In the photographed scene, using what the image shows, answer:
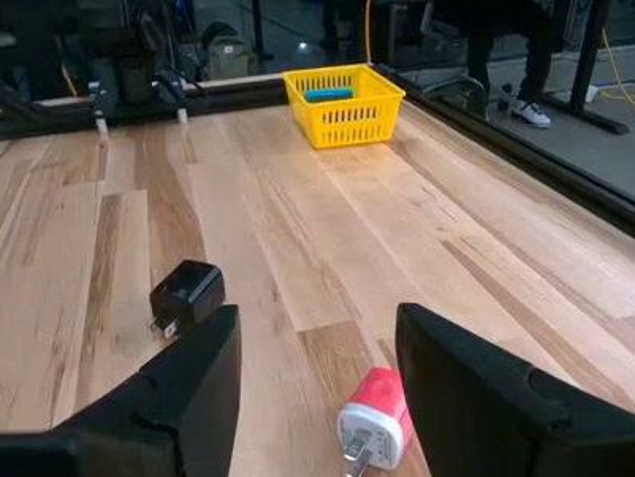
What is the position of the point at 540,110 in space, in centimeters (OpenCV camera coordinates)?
(147.1, -85.2, 349.9)

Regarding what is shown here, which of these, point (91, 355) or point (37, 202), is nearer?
point (91, 355)

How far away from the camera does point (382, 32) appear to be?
3072mm

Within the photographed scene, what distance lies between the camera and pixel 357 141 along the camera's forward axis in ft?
2.002

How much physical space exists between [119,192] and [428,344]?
1.600 ft

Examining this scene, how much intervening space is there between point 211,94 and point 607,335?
0.627 m

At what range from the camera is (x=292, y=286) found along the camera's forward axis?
36.8cm

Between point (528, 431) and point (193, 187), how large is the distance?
491 mm

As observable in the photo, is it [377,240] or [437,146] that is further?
[437,146]

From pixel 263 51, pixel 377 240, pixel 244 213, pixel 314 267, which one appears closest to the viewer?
pixel 314 267

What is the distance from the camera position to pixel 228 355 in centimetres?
8.4

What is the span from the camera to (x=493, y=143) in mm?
592

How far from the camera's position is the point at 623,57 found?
15.833 ft

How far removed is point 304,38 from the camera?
4.027 metres

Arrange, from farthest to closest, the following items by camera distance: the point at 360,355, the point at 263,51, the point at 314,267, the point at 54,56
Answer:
the point at 263,51 → the point at 54,56 → the point at 314,267 → the point at 360,355

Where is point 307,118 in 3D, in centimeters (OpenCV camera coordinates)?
(-1.2, -13.8, 58.9)

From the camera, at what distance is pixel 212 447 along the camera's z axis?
0.247 ft

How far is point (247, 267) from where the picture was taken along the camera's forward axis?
392 millimetres

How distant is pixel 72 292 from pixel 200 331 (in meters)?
0.323

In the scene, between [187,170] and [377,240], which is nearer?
[377,240]

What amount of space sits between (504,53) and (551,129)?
0.708m

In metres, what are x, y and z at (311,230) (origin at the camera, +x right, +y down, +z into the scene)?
(-0.006, -0.007, 0.439)

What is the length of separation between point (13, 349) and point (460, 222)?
351 mm
